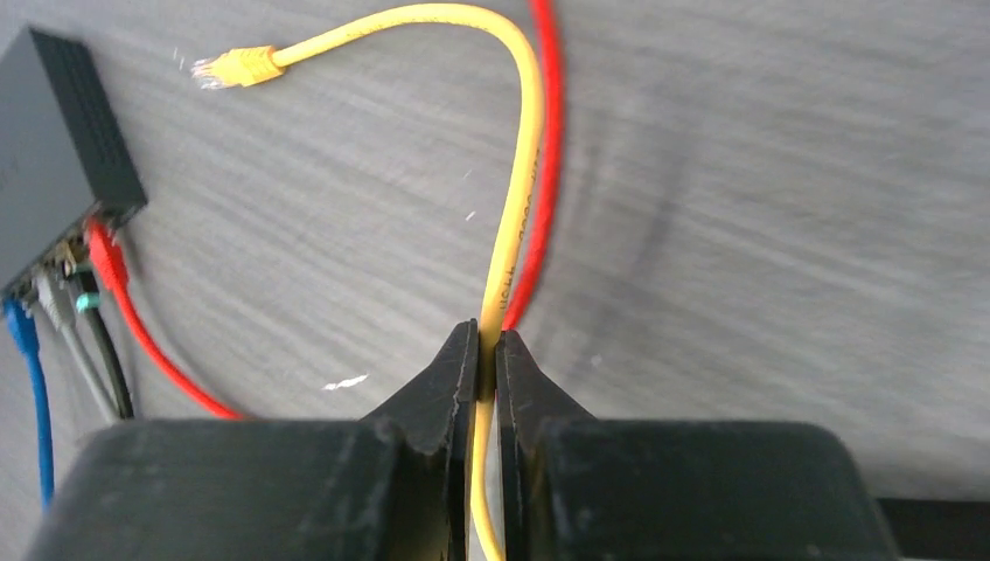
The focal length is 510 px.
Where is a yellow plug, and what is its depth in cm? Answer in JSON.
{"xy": [239, 67], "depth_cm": 22.3}
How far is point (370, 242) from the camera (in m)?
0.210
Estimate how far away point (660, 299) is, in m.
0.166
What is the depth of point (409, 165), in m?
0.199
